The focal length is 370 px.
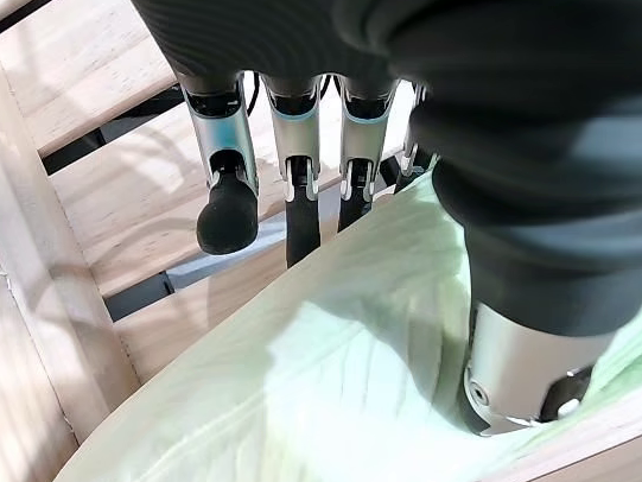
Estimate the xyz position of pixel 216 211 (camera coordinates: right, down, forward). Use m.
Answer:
(-0.033, -0.009, 0.121)

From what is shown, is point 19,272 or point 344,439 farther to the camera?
point 19,272

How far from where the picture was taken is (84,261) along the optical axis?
221 mm

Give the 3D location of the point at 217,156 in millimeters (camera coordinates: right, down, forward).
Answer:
(-35, -29, 130)

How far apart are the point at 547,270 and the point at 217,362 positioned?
0.112 m

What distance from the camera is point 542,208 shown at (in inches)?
2.07

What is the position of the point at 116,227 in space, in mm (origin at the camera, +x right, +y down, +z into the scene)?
(-119, -7, 222)

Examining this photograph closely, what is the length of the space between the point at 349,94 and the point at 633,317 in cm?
9.9

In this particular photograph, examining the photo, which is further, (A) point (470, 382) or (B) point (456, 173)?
(A) point (470, 382)

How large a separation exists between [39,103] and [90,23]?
0.188 feet

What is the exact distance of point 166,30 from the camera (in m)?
0.083

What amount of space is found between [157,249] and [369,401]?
0.514 feet

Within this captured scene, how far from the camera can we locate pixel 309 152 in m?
0.150

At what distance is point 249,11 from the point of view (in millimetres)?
73

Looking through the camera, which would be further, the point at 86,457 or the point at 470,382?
the point at 86,457

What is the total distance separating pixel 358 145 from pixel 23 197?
0.187 m

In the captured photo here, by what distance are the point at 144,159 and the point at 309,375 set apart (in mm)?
170

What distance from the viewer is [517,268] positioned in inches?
2.36

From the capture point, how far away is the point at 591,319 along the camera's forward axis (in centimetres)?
5.9

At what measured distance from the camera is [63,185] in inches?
9.02

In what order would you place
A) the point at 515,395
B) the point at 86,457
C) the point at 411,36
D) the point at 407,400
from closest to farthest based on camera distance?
the point at 411,36 < the point at 515,395 < the point at 407,400 < the point at 86,457

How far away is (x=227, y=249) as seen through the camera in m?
0.120

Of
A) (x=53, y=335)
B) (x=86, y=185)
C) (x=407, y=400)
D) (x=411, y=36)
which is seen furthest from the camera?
(x=86, y=185)
